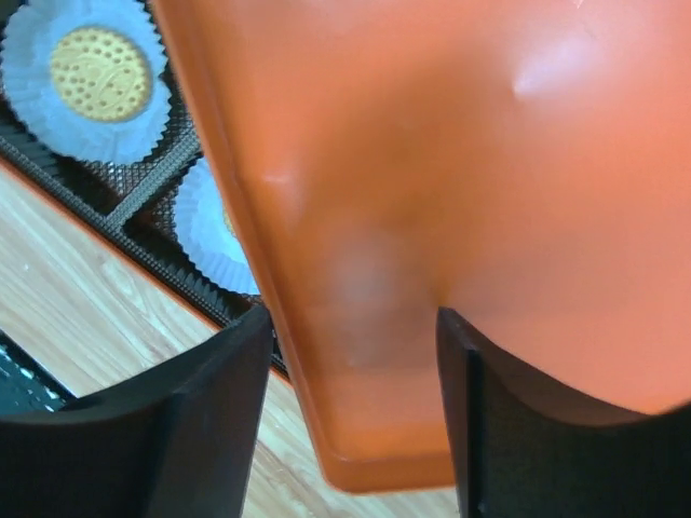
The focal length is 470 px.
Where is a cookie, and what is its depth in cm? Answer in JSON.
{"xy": [99, 67], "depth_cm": 24.5}
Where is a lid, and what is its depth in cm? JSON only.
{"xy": [449, 150], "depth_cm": 13.4}
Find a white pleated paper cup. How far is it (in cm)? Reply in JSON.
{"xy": [83, 139], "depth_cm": 25.0}
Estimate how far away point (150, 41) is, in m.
0.247
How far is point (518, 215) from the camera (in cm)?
14.6
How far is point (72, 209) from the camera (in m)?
0.232
